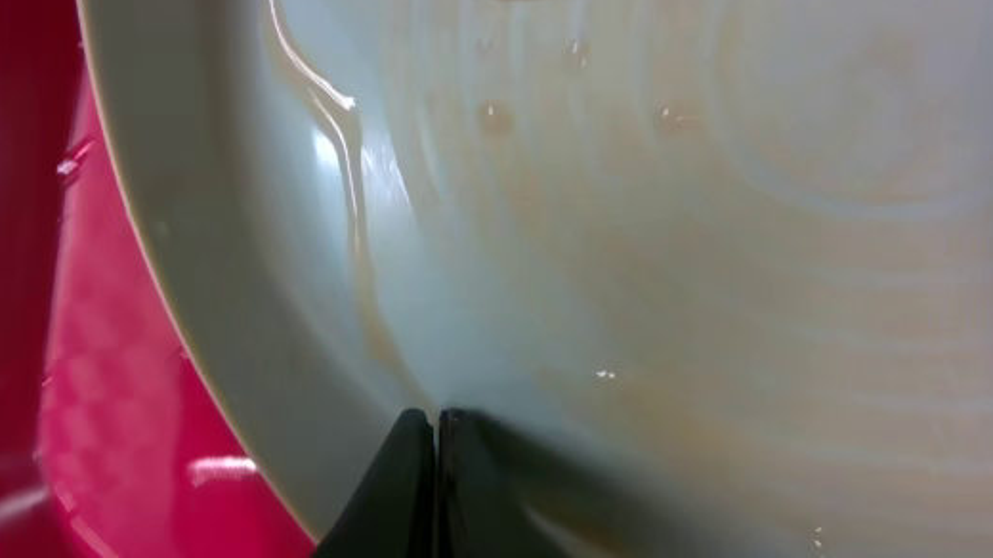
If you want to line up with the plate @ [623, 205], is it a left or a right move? right
